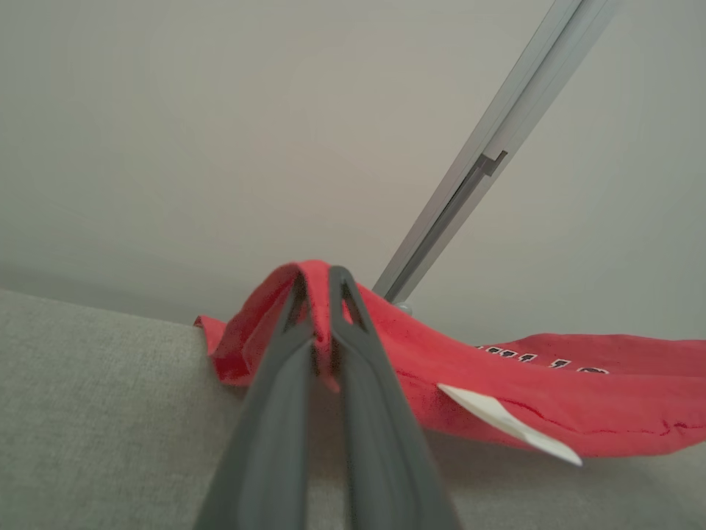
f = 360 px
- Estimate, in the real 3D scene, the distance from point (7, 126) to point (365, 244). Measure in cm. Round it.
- I get 42 cm.
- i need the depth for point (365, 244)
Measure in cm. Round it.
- About 49 cm from the camera.
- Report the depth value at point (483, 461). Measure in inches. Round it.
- Roughly 9 in from the viewpoint.
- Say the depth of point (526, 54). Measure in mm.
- Point (526, 54) sits about 381 mm away.
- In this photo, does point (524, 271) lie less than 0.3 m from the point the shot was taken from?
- Nope
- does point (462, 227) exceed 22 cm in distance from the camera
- Yep
